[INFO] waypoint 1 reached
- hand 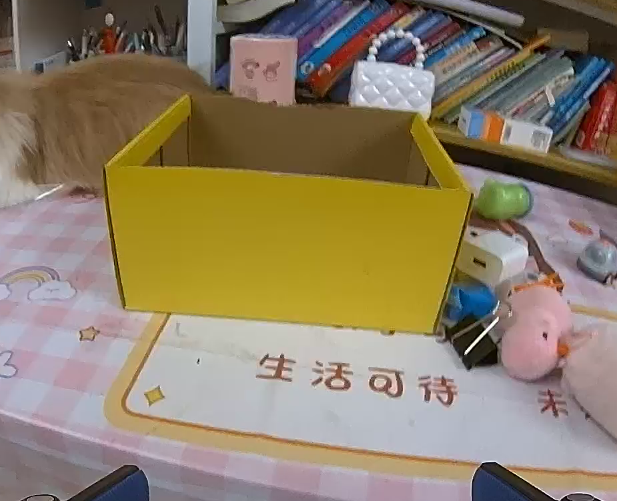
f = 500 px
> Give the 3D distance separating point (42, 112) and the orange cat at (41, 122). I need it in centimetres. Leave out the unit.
1.4
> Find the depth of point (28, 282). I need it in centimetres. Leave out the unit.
38.8
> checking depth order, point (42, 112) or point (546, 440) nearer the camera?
point (546, 440)
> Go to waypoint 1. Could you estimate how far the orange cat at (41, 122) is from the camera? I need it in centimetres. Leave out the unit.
52.3
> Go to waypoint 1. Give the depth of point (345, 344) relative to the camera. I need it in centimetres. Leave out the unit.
35.0
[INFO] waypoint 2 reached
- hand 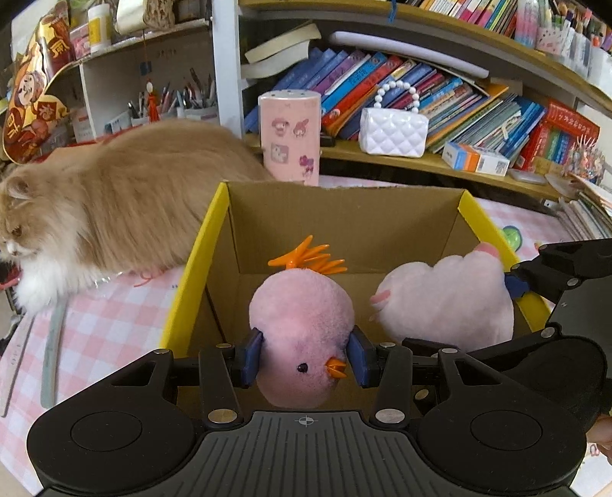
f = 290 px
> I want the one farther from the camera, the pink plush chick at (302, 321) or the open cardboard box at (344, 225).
open cardboard box
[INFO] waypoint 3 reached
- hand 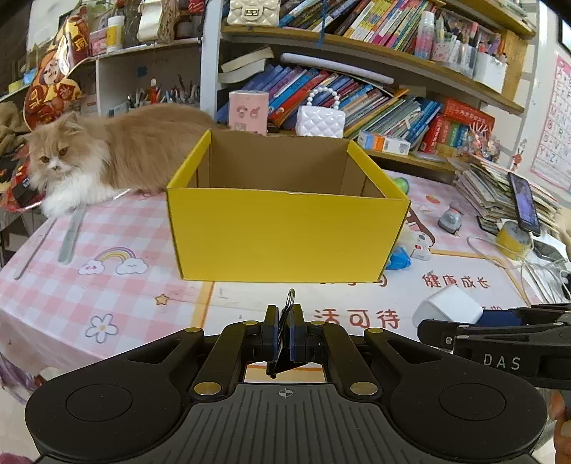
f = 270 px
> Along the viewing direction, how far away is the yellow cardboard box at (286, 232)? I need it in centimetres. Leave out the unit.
26.0
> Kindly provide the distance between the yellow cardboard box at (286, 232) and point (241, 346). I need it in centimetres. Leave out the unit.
18.4
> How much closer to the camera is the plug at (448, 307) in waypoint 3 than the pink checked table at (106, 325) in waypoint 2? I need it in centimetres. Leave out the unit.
8.7
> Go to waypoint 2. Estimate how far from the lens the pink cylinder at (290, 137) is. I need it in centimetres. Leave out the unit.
35.5
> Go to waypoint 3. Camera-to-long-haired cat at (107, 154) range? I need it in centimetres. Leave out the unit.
38.2
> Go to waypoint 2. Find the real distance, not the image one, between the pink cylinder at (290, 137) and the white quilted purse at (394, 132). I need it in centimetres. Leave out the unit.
21.1
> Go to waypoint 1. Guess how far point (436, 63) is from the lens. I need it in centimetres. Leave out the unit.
75.0
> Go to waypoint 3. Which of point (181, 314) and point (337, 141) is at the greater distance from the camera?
point (337, 141)
